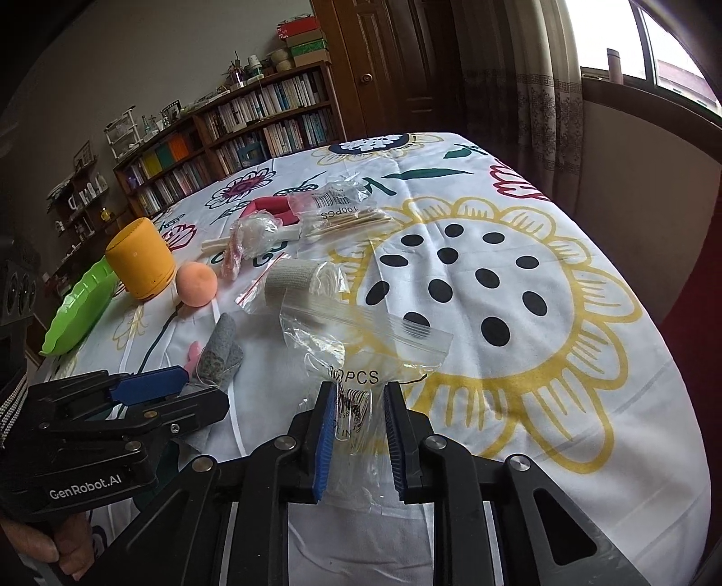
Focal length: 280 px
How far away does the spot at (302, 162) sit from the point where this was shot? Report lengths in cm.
About 44.9 centimetres.
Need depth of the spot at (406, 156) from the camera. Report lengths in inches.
About 14.6 inches.
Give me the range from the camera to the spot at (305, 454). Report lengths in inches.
About 2.9 inches.
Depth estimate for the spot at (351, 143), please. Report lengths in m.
About 0.464 metres.
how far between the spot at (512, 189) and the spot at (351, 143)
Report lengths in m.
About 0.344 metres.
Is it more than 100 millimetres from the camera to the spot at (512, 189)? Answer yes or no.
Yes.
